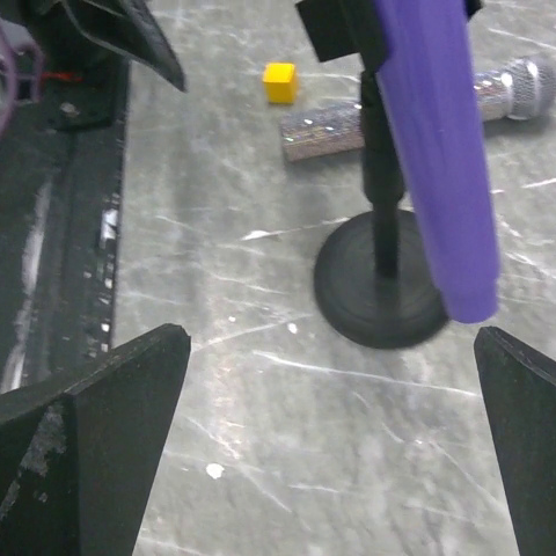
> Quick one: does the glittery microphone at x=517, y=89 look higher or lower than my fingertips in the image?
In the image, the glittery microphone at x=517, y=89 appears higher than the fingertips.
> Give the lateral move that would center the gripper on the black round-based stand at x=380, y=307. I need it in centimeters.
Something like 2.8 centimeters to the right.
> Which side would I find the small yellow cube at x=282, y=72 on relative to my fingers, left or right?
Left, no doubt.
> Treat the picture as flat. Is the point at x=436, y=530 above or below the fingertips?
The point at x=436, y=530 appears below the fingertips in the picture.
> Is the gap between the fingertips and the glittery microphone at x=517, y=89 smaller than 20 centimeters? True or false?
false
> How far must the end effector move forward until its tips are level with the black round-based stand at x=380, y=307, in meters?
The black round-based stand at x=380, y=307 is 0.126 meters ahead.
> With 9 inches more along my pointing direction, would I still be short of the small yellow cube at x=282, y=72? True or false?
true
